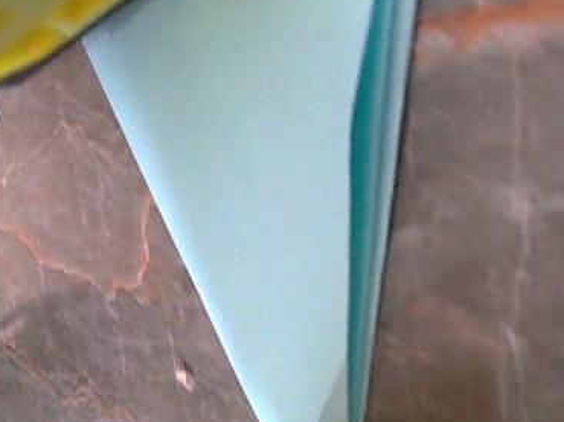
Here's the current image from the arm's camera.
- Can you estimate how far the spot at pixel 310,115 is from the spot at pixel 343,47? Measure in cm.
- 1.0 cm
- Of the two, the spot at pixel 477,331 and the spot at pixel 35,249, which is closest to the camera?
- the spot at pixel 477,331
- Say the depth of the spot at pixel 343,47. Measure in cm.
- 7.8 cm
